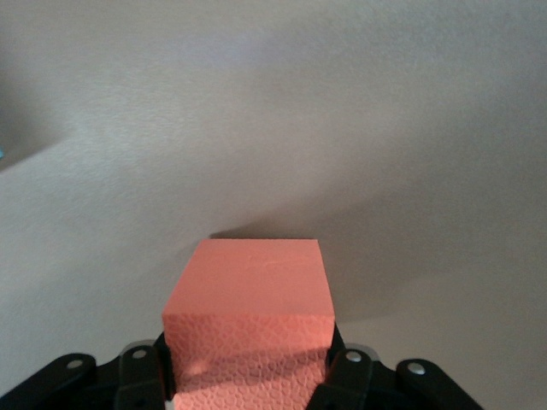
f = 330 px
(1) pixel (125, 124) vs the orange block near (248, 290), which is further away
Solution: It's pixel (125, 124).
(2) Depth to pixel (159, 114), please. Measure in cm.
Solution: Approximately 15.4 cm.
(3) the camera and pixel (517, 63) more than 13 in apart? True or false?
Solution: false
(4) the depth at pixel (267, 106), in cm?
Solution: Somewhere near 15.1 cm.
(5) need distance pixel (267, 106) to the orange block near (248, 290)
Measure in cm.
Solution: That's roughly 8.3 cm.
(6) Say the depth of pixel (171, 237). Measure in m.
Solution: 0.175 m or so.
